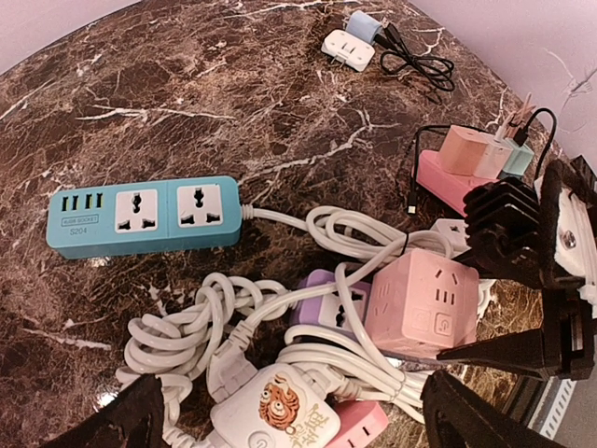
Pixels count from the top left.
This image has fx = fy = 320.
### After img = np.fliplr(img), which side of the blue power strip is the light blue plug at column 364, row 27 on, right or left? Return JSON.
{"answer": "left"}

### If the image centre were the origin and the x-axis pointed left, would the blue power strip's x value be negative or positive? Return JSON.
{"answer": "positive"}

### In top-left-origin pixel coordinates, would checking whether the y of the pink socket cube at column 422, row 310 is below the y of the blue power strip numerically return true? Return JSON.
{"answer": "no"}

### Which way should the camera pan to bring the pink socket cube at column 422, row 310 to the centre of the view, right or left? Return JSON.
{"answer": "right"}

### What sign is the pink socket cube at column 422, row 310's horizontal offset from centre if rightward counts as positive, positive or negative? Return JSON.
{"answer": "positive"}

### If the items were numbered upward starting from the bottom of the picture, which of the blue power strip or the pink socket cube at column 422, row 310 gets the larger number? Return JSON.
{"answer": "the blue power strip"}

